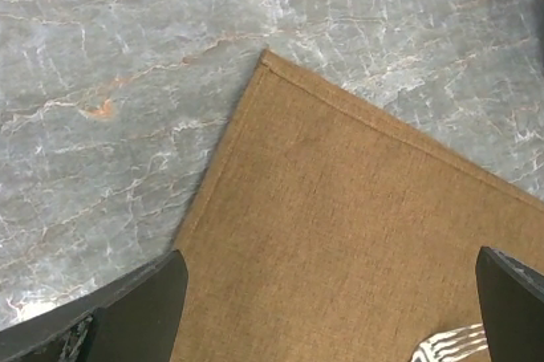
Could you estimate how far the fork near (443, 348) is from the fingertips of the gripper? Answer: around 12.5 in
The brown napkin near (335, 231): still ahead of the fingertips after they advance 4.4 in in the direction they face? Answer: yes
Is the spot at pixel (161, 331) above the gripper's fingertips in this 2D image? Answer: no
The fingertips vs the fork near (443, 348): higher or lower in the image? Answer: higher
